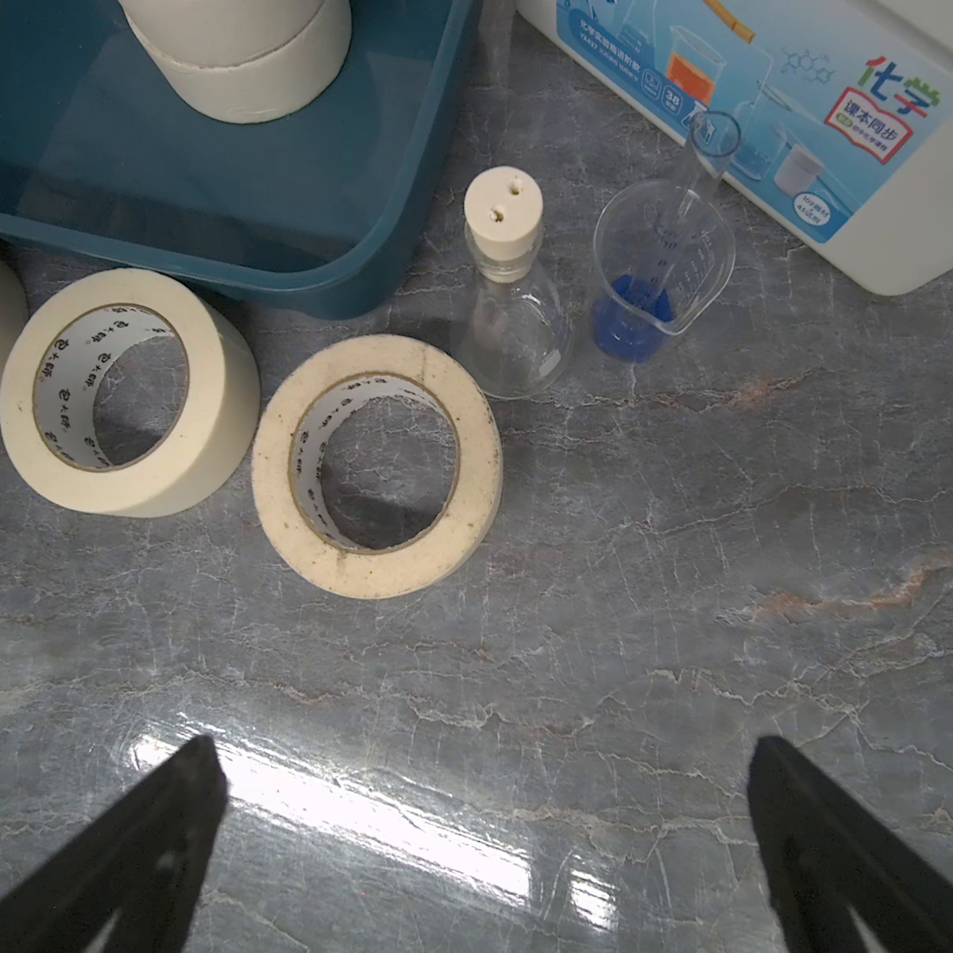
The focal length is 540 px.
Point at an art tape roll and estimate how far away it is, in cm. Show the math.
Pixel: (381, 365)
Edges: (345, 340), (408, 592)
Size in pixels = √((408 - 345)² + (592 - 340)²) = 260 px
True size ≈ 11.6 cm
Distance = focal length × true size / size in pixels = 540 × 11.6 / 260 = 24.1 cm
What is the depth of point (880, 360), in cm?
27.9
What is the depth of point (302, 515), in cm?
25.2
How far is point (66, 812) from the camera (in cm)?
26.8
